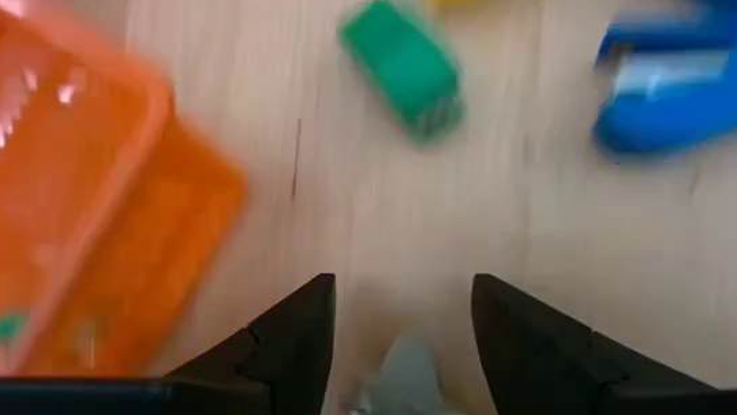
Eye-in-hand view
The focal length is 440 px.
Give me the depth of pixel 395,277.

Roughly 12.2 centimetres.

For the log: distance between the green block located at 401,67 and pixel 228,253?

Straight line: 7.5 centimetres.

What's the camera depth reading for the green block located at 401,67?

11.5 centimetres or so.

Pixel 698,291 and pixel 228,253: which one is nearer to the camera?

It looks like pixel 698,291 is nearer.

Which one's further back, pixel 234,258 or pixel 0,32?

Pixel 0,32, I'd say.

